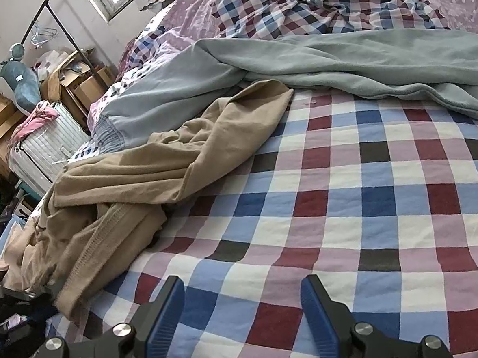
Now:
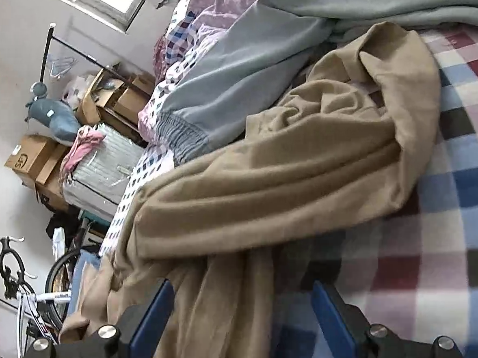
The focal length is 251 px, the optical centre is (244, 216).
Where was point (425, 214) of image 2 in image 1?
[211, 216]
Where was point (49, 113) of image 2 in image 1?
[18, 78]
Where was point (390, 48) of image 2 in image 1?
[259, 102]
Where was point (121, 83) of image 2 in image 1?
[88, 69]
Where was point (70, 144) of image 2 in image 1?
[27, 114]
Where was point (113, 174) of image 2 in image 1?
[56, 154]
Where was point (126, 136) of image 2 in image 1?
[76, 121]
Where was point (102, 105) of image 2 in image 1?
[65, 85]
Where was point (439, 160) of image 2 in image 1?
[239, 185]
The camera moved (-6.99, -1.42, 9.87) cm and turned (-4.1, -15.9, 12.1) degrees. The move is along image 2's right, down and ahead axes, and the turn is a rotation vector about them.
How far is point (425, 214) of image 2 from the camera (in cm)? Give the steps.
In image 1: (211, 216)
Lens distortion: too large to triangulate
Estimated depth ≈ 11.0 cm
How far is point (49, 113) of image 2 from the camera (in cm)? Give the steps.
In image 1: (18, 78)
Lens distortion: too large to triangulate
Estimated depth ≈ 108.7 cm
